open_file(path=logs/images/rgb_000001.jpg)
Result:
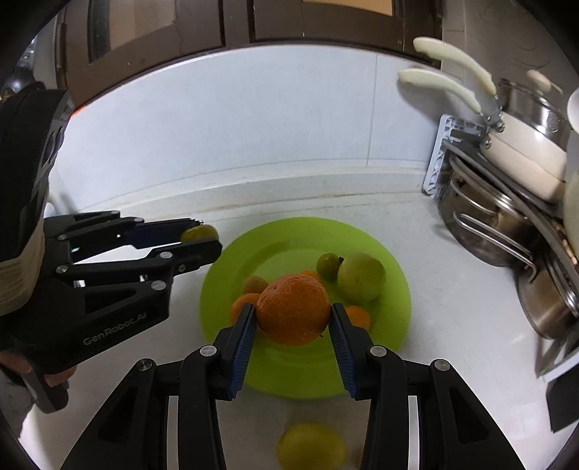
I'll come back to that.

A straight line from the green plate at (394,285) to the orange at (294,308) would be 6 in long.
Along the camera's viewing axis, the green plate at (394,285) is 9 in out.
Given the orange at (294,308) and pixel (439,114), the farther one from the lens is pixel (439,114).
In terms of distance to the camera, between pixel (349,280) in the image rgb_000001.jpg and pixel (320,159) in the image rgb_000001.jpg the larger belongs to pixel (320,159) in the image rgb_000001.jpg.
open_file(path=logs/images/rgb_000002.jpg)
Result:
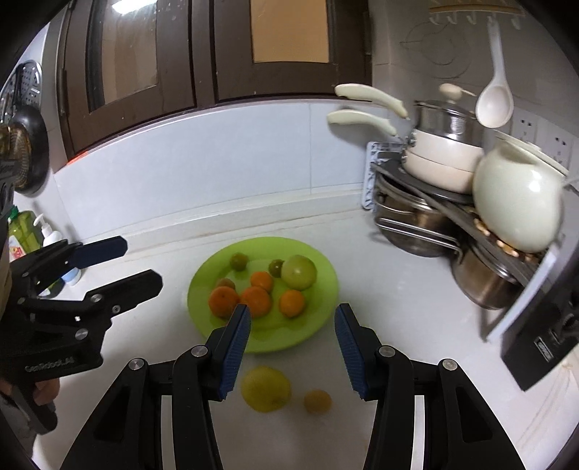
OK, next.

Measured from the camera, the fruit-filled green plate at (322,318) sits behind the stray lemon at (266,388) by 4 in.
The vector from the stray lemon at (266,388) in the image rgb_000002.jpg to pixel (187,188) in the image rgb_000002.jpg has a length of 15 in.
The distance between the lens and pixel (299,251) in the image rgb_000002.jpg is 15 in.
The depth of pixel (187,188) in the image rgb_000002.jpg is 16 in.
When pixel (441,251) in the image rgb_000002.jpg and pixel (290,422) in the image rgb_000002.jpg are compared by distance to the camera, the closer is pixel (290,422) in the image rgb_000002.jpg.
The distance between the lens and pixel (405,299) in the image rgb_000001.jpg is 8 in.
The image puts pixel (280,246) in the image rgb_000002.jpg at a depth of 15 in.
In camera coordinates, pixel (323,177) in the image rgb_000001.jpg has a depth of 14 in.
